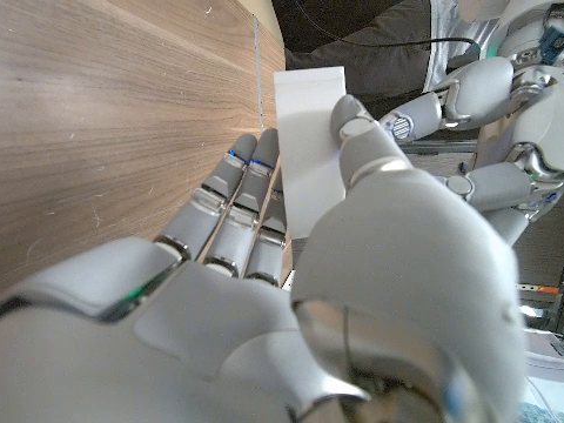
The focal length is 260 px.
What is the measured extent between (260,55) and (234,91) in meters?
0.179

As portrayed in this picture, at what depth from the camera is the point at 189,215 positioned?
0.103m

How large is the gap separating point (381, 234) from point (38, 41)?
291 mm

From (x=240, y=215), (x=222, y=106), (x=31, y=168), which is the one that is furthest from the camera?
(x=222, y=106)

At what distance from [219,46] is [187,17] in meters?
0.085

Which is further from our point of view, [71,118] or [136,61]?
[136,61]

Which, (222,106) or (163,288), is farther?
(222,106)

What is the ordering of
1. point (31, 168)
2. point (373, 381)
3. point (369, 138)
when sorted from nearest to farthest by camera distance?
point (373, 381) < point (369, 138) < point (31, 168)

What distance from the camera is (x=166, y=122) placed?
34.6 centimetres

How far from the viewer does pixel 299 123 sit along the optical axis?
126mm

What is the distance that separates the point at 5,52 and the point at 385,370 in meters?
0.293

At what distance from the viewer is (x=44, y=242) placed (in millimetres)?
215

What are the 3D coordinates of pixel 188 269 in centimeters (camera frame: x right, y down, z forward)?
(-2.7, 1.6, 7.7)

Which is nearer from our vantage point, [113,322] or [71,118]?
[113,322]

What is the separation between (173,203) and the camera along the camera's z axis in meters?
0.362

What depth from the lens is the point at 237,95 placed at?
0.534m

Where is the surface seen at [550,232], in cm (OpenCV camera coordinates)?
(189.1, 13.7, 183.3)

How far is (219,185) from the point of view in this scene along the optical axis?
12.0 centimetres

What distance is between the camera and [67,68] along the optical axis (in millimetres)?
232

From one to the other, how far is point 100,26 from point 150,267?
29.2 centimetres

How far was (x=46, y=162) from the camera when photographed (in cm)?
21.7

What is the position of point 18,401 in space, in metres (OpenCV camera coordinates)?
(-0.045, 0.030, 0.045)

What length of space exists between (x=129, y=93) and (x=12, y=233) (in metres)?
0.169
